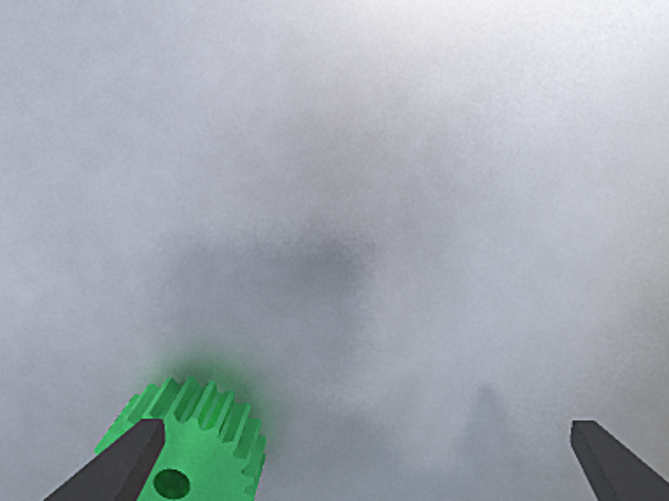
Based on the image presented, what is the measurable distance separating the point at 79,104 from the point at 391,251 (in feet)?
0.31

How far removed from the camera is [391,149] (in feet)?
0.53

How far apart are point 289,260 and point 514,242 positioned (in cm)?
6.5

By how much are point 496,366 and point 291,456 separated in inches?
2.86

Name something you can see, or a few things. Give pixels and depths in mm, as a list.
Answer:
- gear (204,454): 175 mm

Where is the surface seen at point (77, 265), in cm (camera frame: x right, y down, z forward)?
(-7.6, 0.4, 18.1)

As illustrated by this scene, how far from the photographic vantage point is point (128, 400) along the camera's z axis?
0.638 ft

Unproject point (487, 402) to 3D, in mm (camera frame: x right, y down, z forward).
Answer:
(48, 48, 185)

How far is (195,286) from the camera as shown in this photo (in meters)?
0.18

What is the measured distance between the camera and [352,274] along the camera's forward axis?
17.5cm

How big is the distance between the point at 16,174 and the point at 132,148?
0.114ft

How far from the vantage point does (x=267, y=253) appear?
17.5 centimetres

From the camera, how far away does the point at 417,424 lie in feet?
0.62

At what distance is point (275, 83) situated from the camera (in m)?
0.16

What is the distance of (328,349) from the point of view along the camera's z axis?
0.18m
